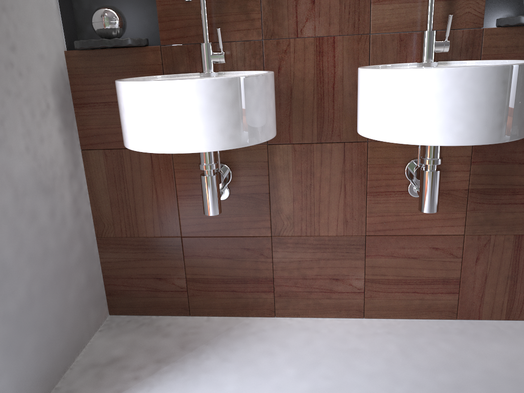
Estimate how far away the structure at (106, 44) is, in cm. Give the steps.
Opposite edges: (74, 45), (148, 41)
True size ≈ 23.1 cm
Size in the image = √((148 − 74)² + (45 − 41)²) = 74 px
Focal length ≈ 450 px
Distance = focal length × true size / size in the image = 450 × 23.1 / 74 = 140.5 cm
